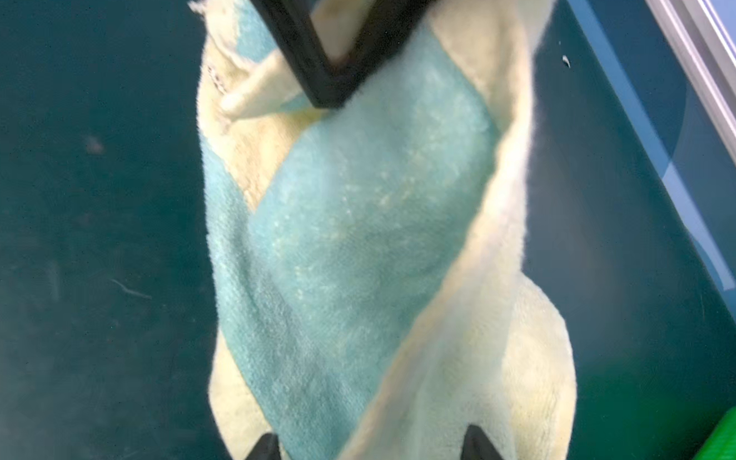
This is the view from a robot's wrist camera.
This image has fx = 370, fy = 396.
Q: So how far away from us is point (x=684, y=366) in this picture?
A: around 304 mm
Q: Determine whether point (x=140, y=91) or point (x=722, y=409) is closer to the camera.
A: point (x=140, y=91)
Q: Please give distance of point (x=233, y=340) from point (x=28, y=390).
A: around 64 mm
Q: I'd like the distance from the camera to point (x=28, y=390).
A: around 117 mm
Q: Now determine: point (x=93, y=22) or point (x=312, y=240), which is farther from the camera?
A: point (x=93, y=22)
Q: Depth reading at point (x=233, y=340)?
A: around 144 mm
